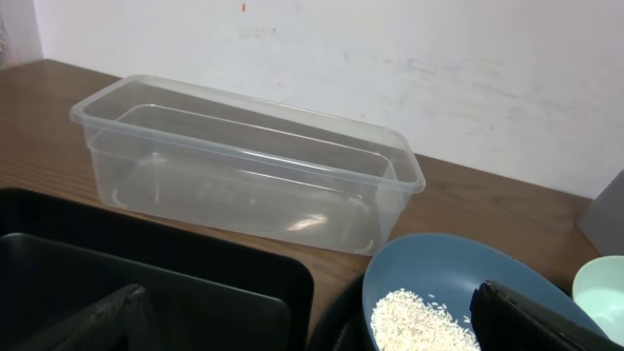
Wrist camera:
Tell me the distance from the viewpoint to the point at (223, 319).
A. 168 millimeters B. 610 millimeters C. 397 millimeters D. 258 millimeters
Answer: D. 258 millimeters
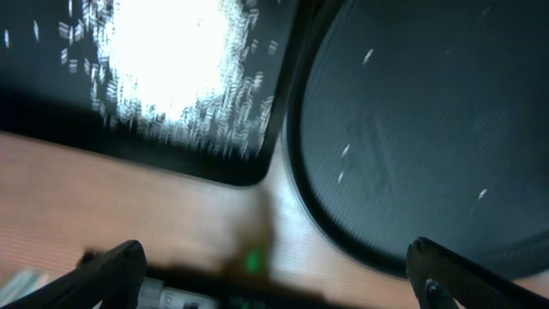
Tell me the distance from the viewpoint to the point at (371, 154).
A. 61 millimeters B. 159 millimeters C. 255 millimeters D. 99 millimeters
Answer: C. 255 millimeters
